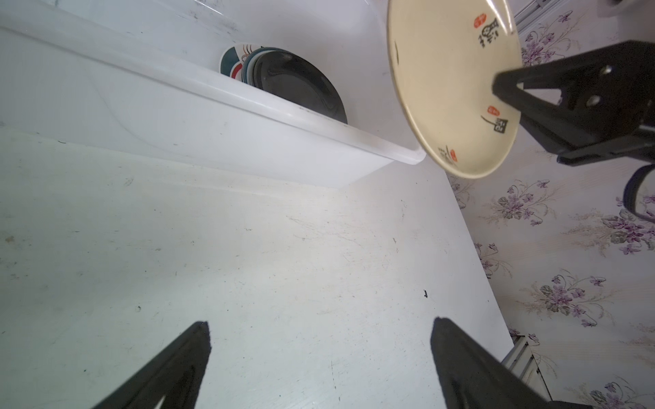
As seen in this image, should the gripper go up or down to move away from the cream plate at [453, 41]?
down

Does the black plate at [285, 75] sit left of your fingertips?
yes

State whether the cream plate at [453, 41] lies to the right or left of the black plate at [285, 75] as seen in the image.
right

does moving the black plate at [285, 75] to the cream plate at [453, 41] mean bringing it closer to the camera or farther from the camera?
closer

